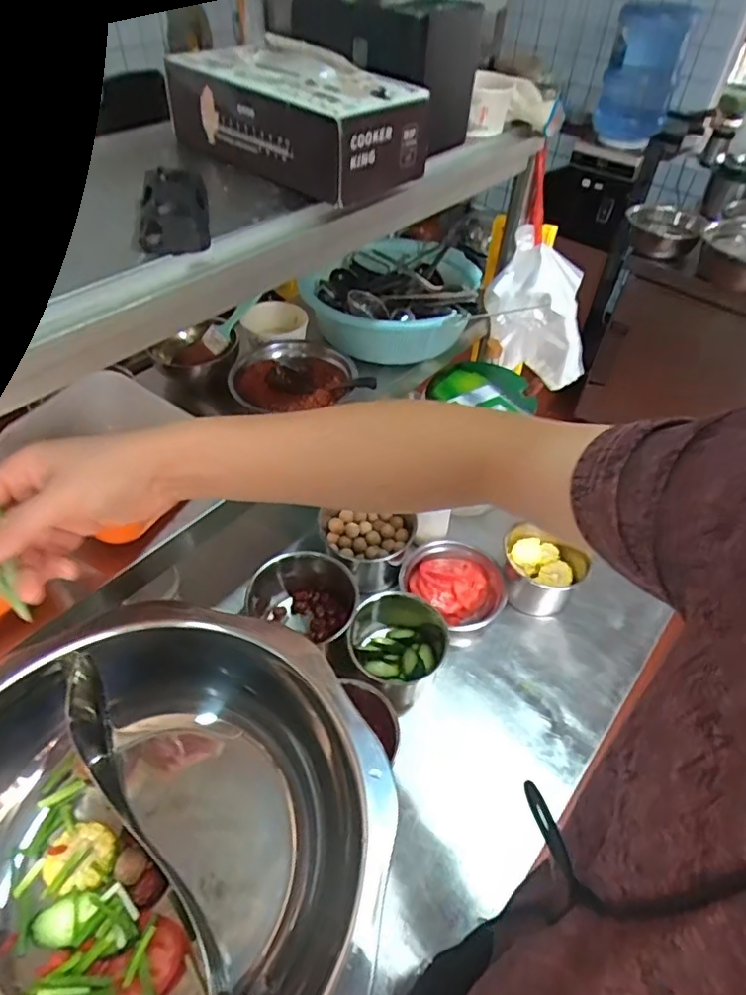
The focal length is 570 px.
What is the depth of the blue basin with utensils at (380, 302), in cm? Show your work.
Edge pixels: (300, 295), (480, 295)
Physical size ≈ 26.7 cm
Size in pixels = 480 − 300 = 180 px
Depth = focal length × physical size / size in pixels = 570 × 26.7 / 180 = 84.5 cm
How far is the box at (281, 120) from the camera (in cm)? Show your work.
Edge pixels: (164, 63), (424, 166)
Physical size ≈ 27.0 cm
Size in pixels = √((424 − 164)² + (166 − 63)²) = 280 px
Depth = focal length × physical size / size in pixels = 570 × 27.0 / 280 = 55.0 cm
